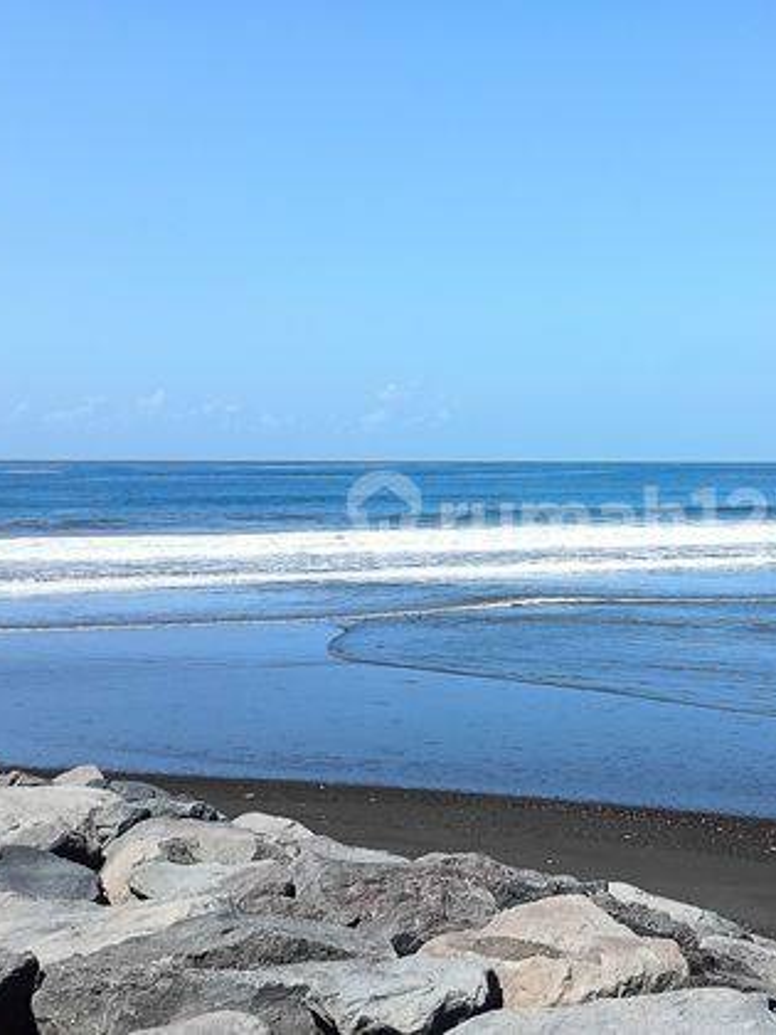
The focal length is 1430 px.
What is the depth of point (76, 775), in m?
8.734
